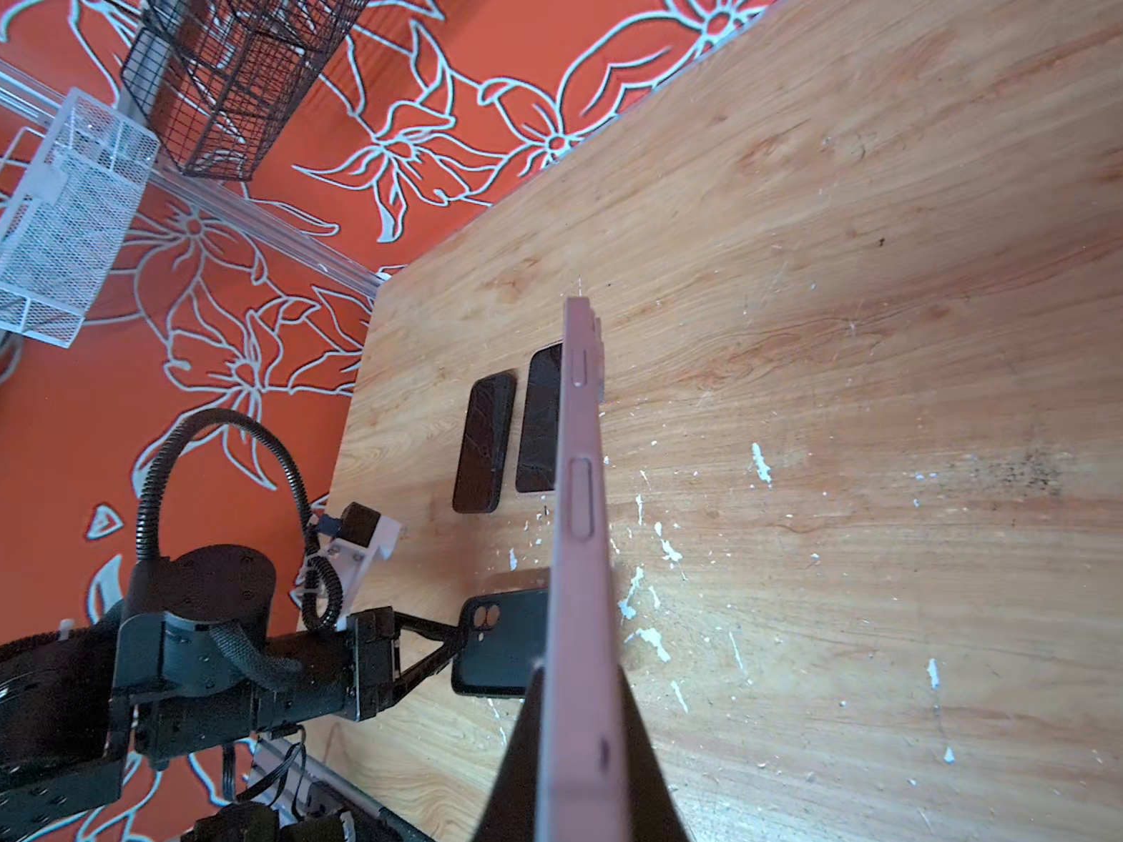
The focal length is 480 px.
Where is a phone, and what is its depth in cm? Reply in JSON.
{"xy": [491, 394], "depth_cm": 56.1}
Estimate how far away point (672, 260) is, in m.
0.448
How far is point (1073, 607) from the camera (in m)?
0.219
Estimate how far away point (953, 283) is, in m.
0.290
